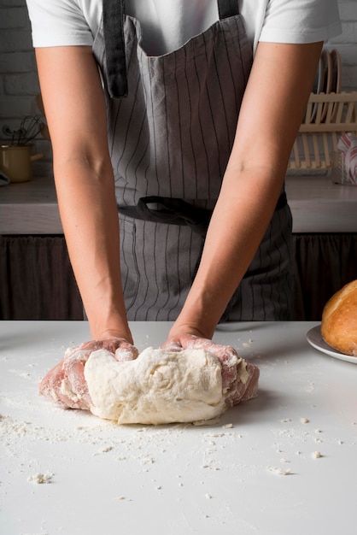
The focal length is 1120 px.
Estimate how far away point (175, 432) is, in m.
1.71
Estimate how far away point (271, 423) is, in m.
1.72
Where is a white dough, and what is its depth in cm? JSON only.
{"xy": [156, 387], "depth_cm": 172.3}
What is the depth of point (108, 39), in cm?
223.0
